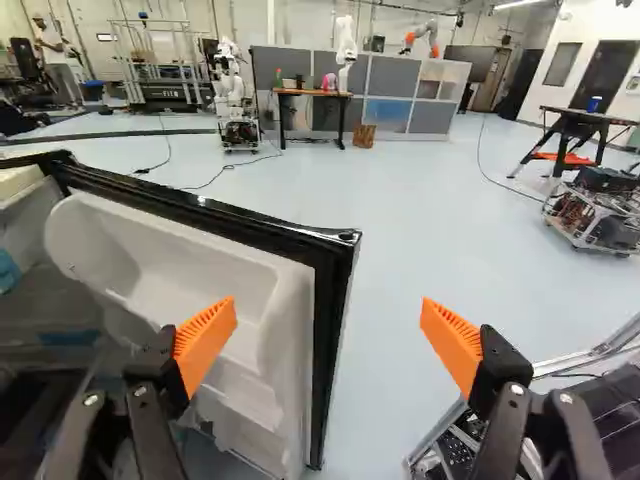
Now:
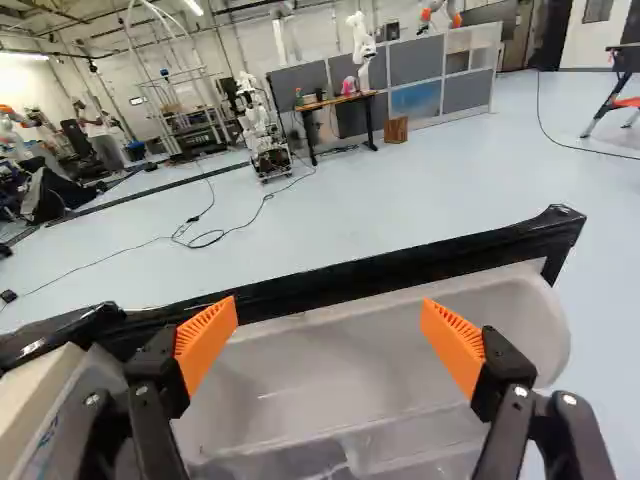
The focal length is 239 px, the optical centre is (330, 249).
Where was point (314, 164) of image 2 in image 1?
[282, 148]
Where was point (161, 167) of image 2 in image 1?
[118, 113]
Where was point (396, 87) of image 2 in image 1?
[371, 96]
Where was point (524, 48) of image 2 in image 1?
[493, 94]
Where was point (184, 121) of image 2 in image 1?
[154, 71]
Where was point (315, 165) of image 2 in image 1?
[283, 149]
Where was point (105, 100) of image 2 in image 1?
[68, 27]
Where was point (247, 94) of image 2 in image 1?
[225, 60]
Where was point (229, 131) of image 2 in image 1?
[202, 94]
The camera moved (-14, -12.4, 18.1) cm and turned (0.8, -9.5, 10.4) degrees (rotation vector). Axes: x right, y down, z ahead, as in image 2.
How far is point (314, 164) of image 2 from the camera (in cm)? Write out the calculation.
In image 1: (282, 148)
Lens distortion: small
With the camera's turn undone = (282, 148) rotated by (-0.8, 9.5, -10.4) degrees = (306, 161)
Disparity in x = 306 - 314 = -8 px, too small to triangulate
Estimated depth ≈ 342.7 cm
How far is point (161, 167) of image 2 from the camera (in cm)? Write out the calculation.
In image 1: (118, 113)
Lens distortion: small
With the camera's turn undone = (118, 113) rotated by (-0.8, 9.5, -10.4) degrees = (164, 166)
Disparity in x = 164 - 161 = 3 px, too small to triangulate
Estimated depth ≈ 532.1 cm
